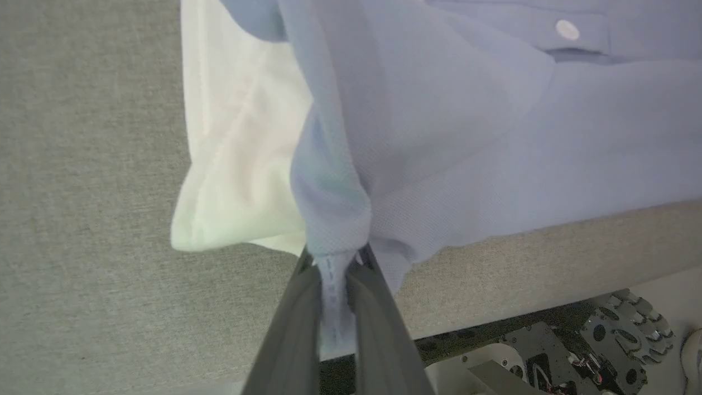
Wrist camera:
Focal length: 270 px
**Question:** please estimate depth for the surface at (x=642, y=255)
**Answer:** 7.0 inches

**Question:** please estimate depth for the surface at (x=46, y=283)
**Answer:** 4.4 inches

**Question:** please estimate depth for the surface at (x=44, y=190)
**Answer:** 4.3 inches

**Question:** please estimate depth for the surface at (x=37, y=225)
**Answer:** 4.4 inches

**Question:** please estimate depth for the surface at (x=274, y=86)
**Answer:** 4.8 inches

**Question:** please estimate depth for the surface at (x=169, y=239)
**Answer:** 4.8 inches

